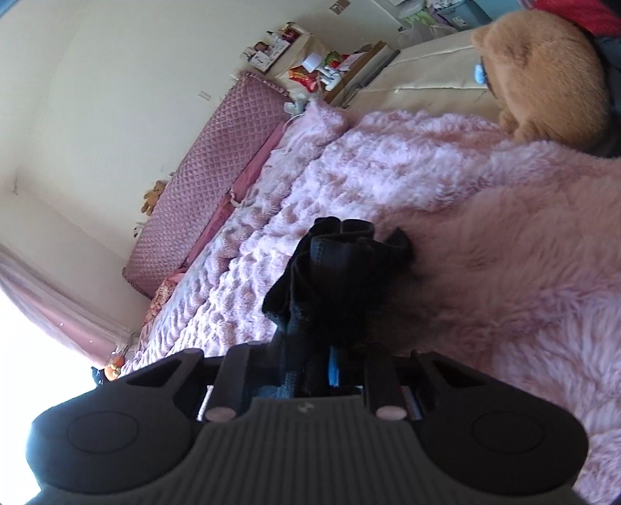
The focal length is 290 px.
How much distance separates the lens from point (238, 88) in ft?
5.668

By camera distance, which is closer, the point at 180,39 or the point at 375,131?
the point at 375,131

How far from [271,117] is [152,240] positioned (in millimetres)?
1375

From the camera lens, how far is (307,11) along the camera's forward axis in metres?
1.641

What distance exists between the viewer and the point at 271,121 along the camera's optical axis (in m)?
1.811

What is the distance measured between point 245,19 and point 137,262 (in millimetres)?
2233

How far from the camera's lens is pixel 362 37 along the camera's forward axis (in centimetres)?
179.1

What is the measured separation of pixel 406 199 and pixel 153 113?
238.4cm

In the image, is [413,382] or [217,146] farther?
[217,146]

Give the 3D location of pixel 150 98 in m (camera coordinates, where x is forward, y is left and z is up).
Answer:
(1.818, 1.269, 1.300)

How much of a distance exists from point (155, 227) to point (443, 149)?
7.597 feet

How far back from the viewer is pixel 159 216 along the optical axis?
6.870ft

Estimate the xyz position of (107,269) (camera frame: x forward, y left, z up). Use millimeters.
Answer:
(2171, 1816, -87)

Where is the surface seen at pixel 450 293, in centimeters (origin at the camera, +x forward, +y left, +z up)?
(16.5, -8.9, -2.1)

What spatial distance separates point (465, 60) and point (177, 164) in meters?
2.219

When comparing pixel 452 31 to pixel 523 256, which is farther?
pixel 452 31

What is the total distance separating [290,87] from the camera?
5.622ft

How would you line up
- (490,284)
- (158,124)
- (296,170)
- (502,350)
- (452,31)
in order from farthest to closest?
(158,124)
(452,31)
(296,170)
(490,284)
(502,350)

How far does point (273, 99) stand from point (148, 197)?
1318mm

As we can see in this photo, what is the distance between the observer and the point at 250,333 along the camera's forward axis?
1.591 feet

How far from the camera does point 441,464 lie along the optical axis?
0.039 m

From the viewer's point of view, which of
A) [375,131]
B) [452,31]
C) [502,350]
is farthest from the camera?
[452,31]

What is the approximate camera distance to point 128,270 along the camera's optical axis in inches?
89.77
